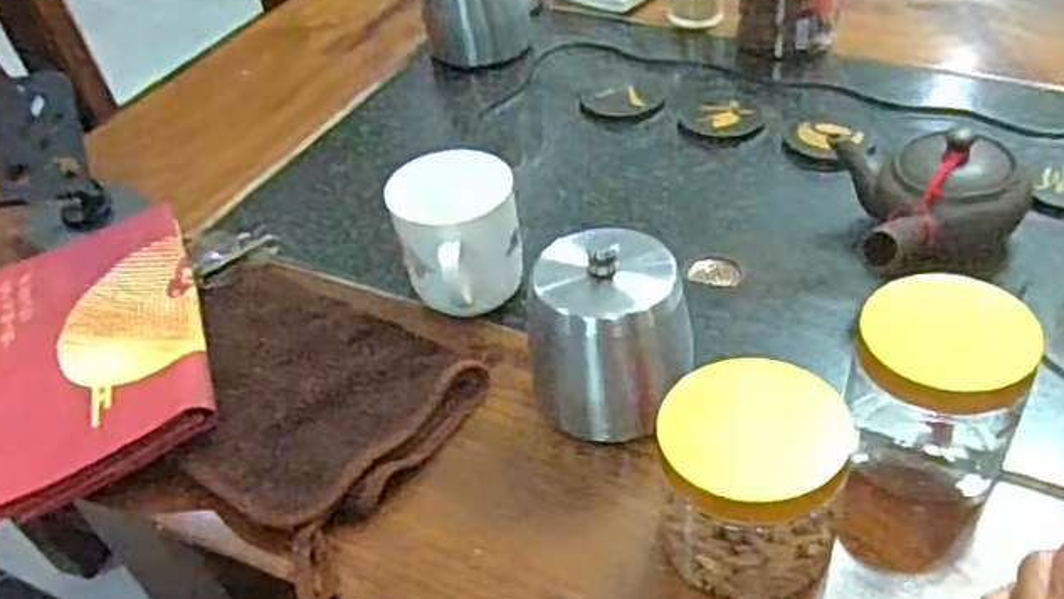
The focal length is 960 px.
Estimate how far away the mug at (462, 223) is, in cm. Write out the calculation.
Edge pixels: (455, 148), (456, 318)
Physical span ~ 10.2 cm
Apparent span = sqrt((456 - 455)**2 + (318 - 148)**2) = 170 px
Depth = focal length * physical span / apparent span = 960 * 10.2 / 170 = 57.6 cm
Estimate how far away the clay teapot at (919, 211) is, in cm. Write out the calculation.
Edge pixels: (855, 194), (1034, 194)
Physical span ~ 11.3 cm
Apparent span = 1034 - 855 = 179 px
Depth = focal length * physical span / apparent span = 960 * 11.3 / 179 = 60.6 cm
